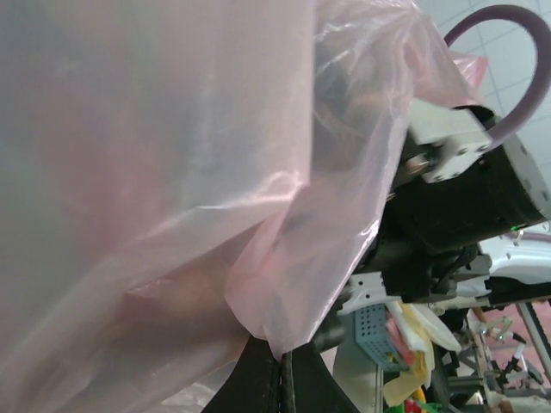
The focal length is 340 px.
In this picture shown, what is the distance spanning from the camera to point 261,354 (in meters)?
0.067

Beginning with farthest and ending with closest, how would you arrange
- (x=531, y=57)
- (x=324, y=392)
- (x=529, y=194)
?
(x=531, y=57)
(x=529, y=194)
(x=324, y=392)

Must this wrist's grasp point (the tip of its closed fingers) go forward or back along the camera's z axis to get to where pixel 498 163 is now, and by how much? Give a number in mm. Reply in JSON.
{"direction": "forward", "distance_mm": 55}

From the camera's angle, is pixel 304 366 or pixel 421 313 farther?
pixel 421 313

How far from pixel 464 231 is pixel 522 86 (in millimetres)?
541

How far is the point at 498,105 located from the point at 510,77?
4.5cm

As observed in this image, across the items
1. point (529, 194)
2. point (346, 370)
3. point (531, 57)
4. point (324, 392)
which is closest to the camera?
point (324, 392)

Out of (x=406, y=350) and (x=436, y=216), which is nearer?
(x=436, y=216)

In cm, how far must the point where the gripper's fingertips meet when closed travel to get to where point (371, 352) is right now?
82.0

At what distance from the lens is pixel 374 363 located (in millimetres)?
868

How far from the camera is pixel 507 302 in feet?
1.332

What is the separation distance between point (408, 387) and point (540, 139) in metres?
0.597

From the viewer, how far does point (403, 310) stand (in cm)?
73.0

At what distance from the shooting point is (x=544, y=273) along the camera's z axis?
34.3cm

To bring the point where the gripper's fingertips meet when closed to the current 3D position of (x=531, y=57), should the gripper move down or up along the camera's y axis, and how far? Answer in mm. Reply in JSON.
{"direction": "up", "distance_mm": 269}

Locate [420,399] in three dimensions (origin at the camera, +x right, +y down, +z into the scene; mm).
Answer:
(439, 575, 1003)

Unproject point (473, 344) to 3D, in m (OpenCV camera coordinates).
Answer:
(1.634, 1.118, 2.736)

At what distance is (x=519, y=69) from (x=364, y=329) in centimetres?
59.5

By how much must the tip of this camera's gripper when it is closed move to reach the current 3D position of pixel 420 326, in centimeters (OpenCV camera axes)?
(31.9, 22.7, 64.0)

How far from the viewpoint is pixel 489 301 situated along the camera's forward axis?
42.0cm

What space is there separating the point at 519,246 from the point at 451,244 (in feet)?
0.623

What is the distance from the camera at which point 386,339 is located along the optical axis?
743 millimetres

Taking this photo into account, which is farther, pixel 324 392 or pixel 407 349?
pixel 407 349

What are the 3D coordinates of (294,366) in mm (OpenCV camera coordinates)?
(4, 30, 63)

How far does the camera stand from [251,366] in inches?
2.47

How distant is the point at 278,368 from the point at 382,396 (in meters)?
0.904

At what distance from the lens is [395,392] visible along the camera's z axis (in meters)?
0.799
